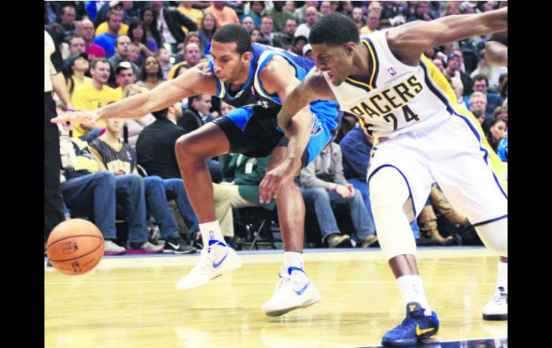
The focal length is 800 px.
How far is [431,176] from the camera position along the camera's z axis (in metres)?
4.34

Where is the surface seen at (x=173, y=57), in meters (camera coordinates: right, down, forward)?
(-1.62, -1.84, 12.64)

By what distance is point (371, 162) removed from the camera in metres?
4.38

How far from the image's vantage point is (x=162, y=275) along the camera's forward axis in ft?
24.4

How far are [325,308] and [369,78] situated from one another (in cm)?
175

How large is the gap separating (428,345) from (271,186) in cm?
106

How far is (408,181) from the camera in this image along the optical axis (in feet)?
13.7

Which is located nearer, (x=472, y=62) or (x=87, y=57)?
(x=87, y=57)

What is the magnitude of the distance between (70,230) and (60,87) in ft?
14.2

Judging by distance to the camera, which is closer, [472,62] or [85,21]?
[85,21]

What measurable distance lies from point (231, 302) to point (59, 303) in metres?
1.19

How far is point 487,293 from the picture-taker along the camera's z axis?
5.92 metres

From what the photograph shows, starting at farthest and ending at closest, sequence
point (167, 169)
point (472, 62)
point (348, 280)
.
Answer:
point (472, 62)
point (167, 169)
point (348, 280)

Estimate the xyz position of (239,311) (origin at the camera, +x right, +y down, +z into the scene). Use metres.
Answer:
(-0.23, 0.88, 5.18)

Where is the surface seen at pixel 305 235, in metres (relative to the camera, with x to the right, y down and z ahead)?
(0.39, 0.82, 10.66)

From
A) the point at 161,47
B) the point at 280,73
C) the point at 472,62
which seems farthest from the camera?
the point at 472,62

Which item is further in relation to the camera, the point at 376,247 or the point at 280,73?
the point at 376,247

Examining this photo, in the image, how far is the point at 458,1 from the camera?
56.0ft

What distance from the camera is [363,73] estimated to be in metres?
4.21

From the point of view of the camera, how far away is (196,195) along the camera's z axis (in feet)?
18.8

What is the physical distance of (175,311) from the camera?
5199 millimetres

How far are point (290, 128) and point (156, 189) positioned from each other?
5.21 meters

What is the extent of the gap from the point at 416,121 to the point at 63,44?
8.35 meters
